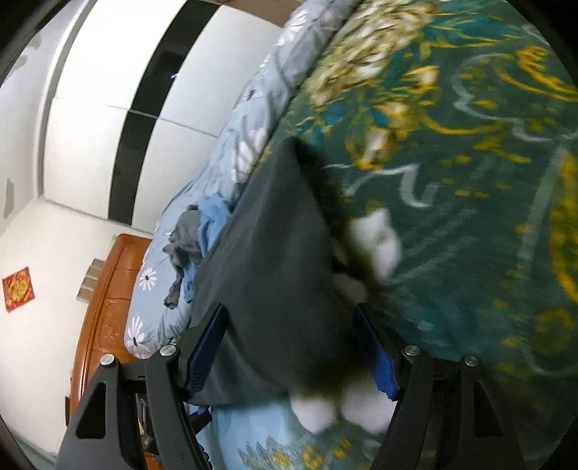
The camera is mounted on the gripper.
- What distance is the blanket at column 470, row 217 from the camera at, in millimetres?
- 75 millimetres
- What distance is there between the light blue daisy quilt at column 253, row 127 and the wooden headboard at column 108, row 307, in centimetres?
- 136.9 centimetres
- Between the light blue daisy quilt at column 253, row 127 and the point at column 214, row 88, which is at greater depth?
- the point at column 214, row 88
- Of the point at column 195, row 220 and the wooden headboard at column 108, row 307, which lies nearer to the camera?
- the point at column 195, row 220
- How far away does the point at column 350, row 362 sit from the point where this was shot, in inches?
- 4.6 inches
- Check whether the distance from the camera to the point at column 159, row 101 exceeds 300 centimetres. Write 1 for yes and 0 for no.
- 0
